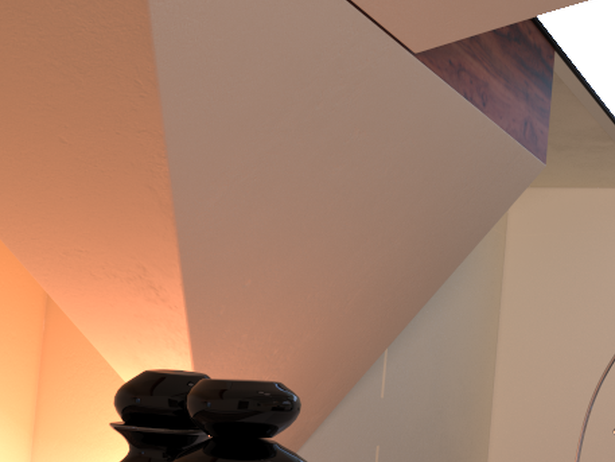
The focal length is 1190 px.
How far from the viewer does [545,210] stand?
6093 millimetres

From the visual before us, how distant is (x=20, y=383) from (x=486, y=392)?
119 inches

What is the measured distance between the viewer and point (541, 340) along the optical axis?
599 cm

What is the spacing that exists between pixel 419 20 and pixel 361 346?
1.37m

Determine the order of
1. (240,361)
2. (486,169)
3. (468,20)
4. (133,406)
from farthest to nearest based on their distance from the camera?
(486,169), (240,361), (468,20), (133,406)

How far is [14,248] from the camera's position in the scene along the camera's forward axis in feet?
8.50

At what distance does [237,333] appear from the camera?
9.43ft

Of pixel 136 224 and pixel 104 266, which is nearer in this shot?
pixel 136 224

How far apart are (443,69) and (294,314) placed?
733 mm

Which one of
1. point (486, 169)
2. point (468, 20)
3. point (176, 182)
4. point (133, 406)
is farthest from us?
point (486, 169)

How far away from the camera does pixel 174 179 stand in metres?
2.22

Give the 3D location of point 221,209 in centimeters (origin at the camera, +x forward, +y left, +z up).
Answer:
(242, 17, 4)

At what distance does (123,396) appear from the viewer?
4.22 feet

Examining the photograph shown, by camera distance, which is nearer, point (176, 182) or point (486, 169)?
point (176, 182)

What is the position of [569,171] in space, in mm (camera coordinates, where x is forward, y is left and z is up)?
(5639, -1242, 279)

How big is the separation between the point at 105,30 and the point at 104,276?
78cm

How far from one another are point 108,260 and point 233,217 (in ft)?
0.93

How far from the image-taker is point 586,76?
14.0ft

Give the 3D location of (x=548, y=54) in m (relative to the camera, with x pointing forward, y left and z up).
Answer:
(3.62, -0.73, 0.53)

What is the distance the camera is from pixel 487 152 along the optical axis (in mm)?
3223

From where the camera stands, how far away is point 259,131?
232cm

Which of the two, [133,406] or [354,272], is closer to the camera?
[133,406]

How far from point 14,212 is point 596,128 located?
112 inches
